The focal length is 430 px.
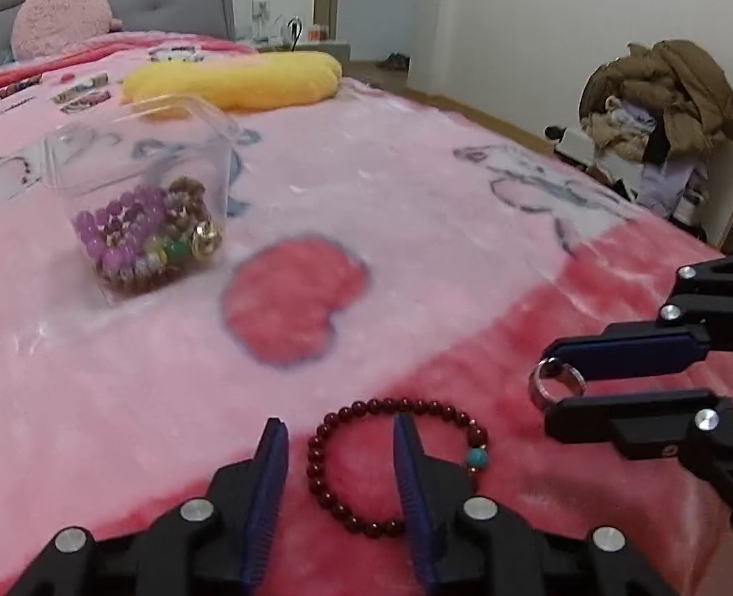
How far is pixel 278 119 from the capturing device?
1.359 feet

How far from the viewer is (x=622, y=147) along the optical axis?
124.6 cm

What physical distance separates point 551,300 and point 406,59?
12.706 feet

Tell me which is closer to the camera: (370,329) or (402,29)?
(370,329)

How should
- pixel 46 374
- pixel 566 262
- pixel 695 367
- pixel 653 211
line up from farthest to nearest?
pixel 653 211 > pixel 566 262 > pixel 695 367 > pixel 46 374

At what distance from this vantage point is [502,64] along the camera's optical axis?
2.07m

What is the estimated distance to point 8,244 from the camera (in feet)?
0.69

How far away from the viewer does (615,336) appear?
121 mm

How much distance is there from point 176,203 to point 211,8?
176.2cm

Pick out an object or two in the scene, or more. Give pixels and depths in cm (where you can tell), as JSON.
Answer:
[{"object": "dark red bead bracelet", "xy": [351, 508]}, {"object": "yellow plush pillow", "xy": [240, 82], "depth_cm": 44.5}, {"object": "pink plush", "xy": [61, 20], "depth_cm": 97.9}, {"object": "clear plastic box", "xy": [144, 190]}, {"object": "pink blanket", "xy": [5, 390], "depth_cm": 12.5}]

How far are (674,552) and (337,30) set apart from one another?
13.024ft

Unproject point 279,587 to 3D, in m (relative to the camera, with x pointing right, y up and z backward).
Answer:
(-0.023, -0.076, -0.093)

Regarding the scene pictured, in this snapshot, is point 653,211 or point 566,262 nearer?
point 566,262

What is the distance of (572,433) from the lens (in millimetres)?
110

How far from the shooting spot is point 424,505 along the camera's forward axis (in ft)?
0.26

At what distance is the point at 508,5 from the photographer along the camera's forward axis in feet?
6.05

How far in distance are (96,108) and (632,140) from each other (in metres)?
1.54

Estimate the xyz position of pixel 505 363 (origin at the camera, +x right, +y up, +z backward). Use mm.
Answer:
(58, -26, -169)
